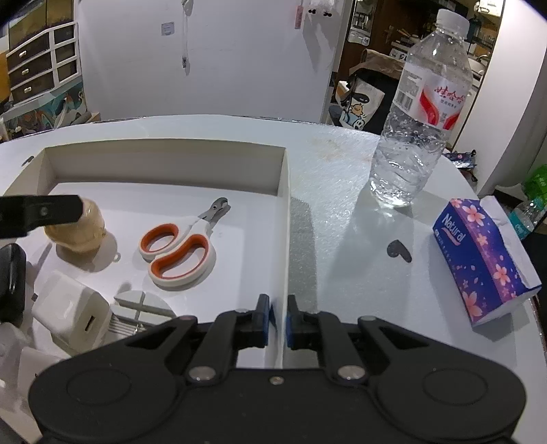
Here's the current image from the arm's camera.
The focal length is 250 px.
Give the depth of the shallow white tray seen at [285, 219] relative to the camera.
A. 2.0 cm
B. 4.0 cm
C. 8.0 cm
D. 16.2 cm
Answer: D.
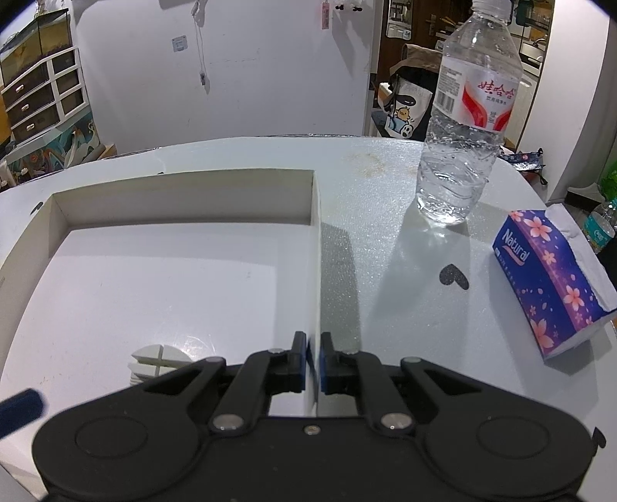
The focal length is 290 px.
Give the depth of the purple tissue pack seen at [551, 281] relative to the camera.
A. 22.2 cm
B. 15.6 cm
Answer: B.
